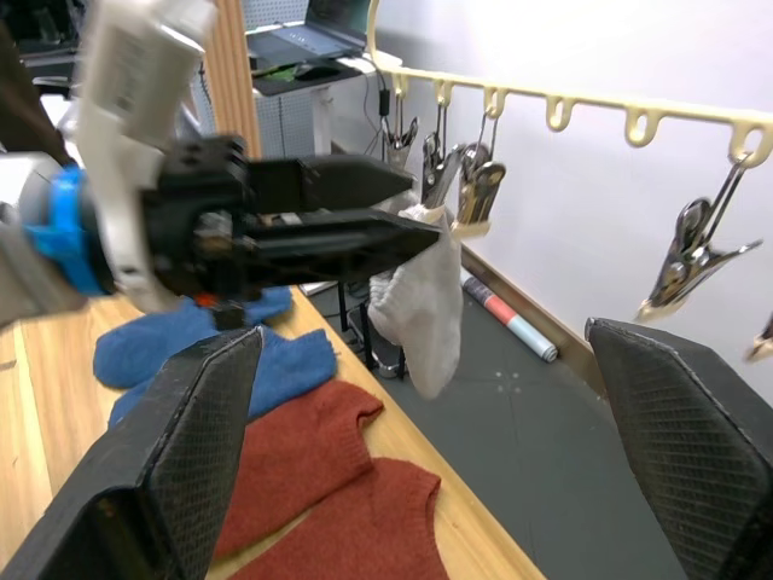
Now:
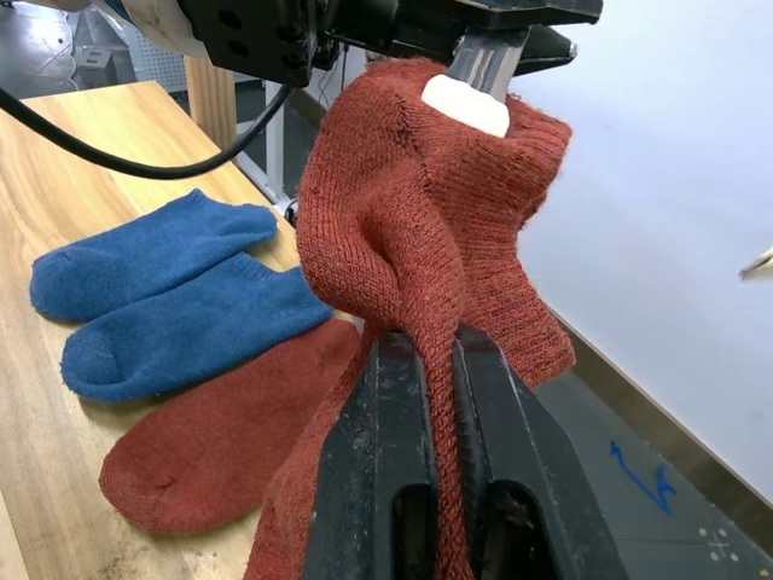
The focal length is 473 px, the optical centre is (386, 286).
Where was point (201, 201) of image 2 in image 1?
hidden
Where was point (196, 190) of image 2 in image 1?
hidden
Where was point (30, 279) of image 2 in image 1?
[94, 353]
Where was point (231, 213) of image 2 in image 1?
hidden
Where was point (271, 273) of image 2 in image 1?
[282, 341]
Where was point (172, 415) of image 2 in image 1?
hidden
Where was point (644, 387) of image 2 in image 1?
hidden
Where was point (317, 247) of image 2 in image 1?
moved
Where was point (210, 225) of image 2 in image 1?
hidden
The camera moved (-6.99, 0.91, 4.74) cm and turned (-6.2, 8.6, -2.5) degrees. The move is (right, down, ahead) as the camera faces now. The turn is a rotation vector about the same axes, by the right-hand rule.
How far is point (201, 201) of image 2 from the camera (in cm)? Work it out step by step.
In image 1: hidden, so can't triangulate
Depth ≈ 40.5 cm
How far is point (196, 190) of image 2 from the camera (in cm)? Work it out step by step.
In image 1: hidden, so can't triangulate
Depth ≈ 40.9 cm
